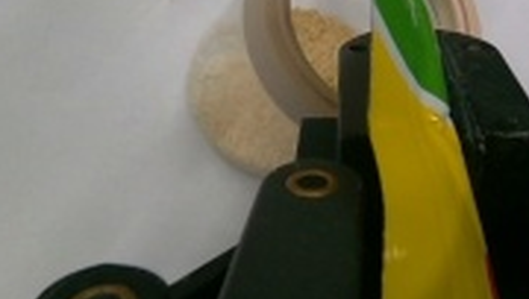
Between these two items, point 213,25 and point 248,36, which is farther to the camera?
point 213,25

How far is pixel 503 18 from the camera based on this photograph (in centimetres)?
32.9

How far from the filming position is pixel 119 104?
0.258m

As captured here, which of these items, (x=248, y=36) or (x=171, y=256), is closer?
(x=248, y=36)

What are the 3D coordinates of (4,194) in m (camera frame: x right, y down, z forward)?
(-0.090, 0.015, 0.240)

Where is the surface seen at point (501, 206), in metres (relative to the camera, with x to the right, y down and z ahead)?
(0.031, 0.007, 0.080)

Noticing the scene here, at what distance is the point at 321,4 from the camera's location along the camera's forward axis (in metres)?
0.296

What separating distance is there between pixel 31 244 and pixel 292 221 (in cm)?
19.0

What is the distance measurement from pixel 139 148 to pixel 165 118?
1.6 centimetres

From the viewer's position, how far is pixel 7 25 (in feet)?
0.819

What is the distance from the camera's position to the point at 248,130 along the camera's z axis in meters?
0.257

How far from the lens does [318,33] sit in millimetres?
281

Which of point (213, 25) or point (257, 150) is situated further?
point (213, 25)

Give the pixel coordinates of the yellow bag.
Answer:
(433, 297)

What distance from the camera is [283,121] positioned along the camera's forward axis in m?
0.259

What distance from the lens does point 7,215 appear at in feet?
0.786

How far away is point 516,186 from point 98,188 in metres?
0.195
